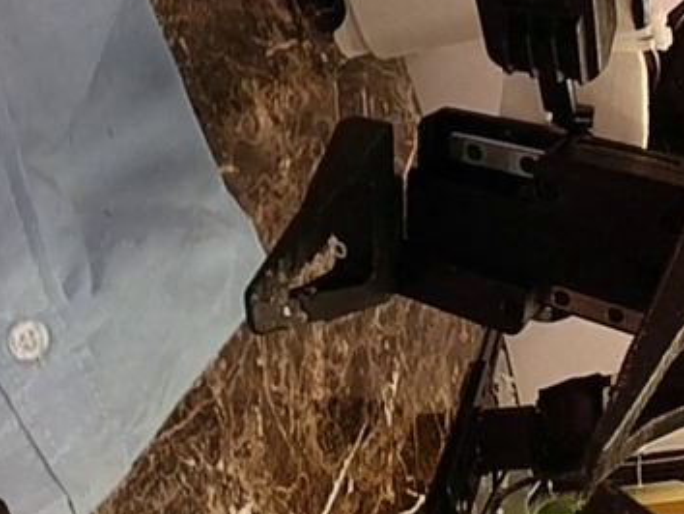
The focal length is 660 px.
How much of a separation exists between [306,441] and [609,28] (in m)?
0.272

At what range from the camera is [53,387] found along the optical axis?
181 millimetres

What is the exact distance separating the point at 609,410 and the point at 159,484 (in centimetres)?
18.6

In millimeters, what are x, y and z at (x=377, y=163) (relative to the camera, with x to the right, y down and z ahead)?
(12, -30, 213)

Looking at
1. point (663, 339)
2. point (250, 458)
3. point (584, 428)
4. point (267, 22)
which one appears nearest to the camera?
point (663, 339)

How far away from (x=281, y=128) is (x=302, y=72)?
60mm

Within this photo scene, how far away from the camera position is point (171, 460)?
0.260 metres

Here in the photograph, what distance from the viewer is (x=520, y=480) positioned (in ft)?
2.018

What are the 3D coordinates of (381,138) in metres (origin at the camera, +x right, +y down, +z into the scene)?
(0.013, -0.038, 0.211)

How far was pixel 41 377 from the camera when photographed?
0.178 meters

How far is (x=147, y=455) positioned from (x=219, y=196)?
115 millimetres

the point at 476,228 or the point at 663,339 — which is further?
the point at 476,228

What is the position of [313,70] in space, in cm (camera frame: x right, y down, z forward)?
(-1.8, -12.6, 43.7)

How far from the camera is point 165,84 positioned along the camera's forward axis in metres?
0.270

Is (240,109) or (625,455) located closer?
(625,455)

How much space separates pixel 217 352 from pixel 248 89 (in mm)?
155

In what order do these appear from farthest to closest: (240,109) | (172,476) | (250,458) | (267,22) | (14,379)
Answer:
1. (267,22)
2. (240,109)
3. (250,458)
4. (172,476)
5. (14,379)

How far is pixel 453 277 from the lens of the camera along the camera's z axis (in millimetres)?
225

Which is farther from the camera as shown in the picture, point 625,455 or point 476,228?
point 476,228

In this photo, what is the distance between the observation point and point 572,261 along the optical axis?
199 mm

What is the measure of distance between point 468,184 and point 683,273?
8.7 centimetres

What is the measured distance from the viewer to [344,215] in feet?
0.669

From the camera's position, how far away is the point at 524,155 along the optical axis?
20.3cm
